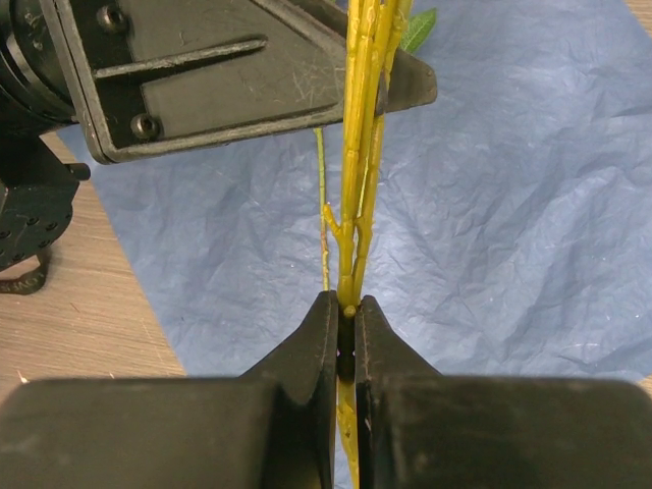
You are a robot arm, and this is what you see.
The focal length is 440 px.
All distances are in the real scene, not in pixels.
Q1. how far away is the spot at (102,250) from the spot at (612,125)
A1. 0.50 metres

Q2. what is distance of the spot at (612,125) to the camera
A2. 0.37 metres

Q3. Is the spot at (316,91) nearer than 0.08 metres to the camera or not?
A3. Nope

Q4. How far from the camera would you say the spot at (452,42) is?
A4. 0.41 metres

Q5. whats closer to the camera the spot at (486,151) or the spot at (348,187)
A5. The spot at (348,187)

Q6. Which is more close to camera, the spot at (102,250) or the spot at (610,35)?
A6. The spot at (610,35)

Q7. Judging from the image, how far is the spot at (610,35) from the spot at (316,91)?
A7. 0.40 metres

